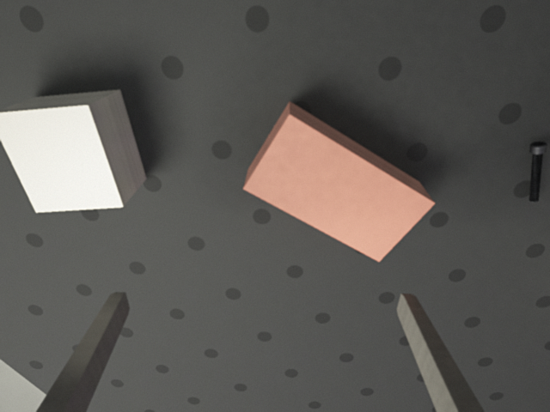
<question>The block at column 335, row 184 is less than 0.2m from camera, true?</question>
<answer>yes</answer>
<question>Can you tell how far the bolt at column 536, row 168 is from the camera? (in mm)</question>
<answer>121mm</answer>
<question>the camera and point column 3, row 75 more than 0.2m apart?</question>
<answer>no</answer>
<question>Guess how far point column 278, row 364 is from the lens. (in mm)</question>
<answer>182mm</answer>
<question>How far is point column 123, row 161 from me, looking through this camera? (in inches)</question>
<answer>4.6in</answer>
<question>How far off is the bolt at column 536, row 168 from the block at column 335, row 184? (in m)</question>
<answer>0.071m</answer>
